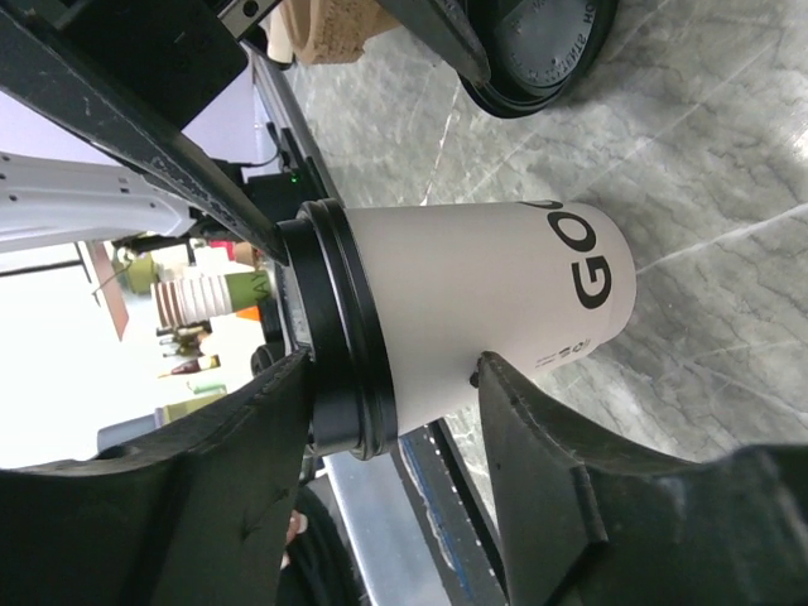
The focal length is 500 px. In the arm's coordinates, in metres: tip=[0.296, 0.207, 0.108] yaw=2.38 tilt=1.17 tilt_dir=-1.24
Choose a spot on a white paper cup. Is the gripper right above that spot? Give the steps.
White paper cup: pixel (528, 283)
Going straight down, the gripper lands at: (588, 313)
Offset right in the image ≈ 0.001 m
Offset up in the image ≈ 0.018 m
Image right, in the arm's axes = (cos(yaw), sin(yaw)) = (cos(2.38), sin(2.38)) = (-0.724, 0.690)
Image up, in the arm's axes = (-sin(yaw), cos(yaw)) = (-0.690, -0.724)
Move = offset right * image right + offset up * image up = 0.001 * (-0.724, 0.690) + 0.018 * (-0.690, -0.724) = (-0.013, -0.012) m
Goal = tip + move = (0.296, 0.207) + (-0.013, -0.012) = (0.283, 0.195) m
Distance to move = sqrt((-0.013)^2 + (-0.012)^2) = 0.018 m
Lined up (within 0.02 m)? 0.018 < 0.02, so yes
